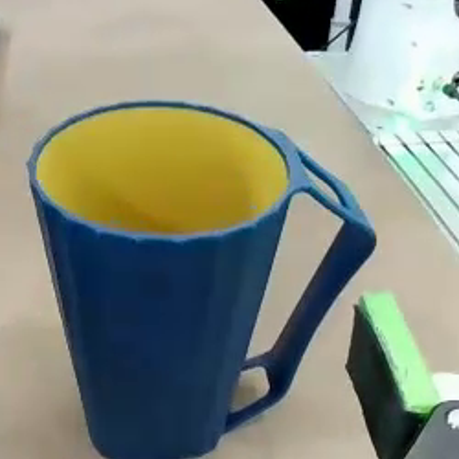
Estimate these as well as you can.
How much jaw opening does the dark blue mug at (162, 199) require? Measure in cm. Around 10.1 centimeters across.
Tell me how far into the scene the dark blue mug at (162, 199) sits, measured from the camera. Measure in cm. Looks like 23.9 centimeters.
